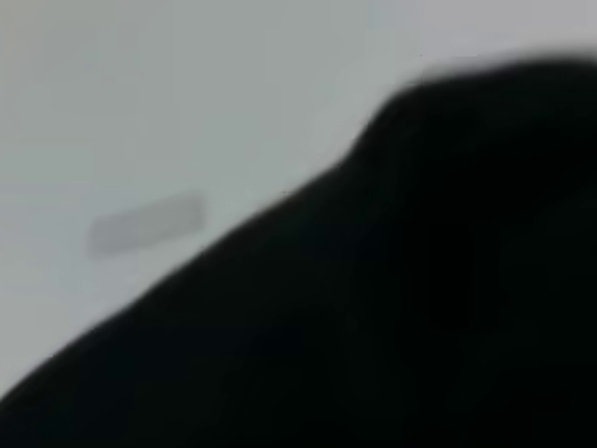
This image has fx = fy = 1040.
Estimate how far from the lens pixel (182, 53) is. roughly 31.3 cm
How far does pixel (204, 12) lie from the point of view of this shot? roughly 32.5 cm
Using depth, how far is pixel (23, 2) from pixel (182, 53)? roughly 5.8 cm
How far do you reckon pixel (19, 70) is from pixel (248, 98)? roughly 7.1 cm
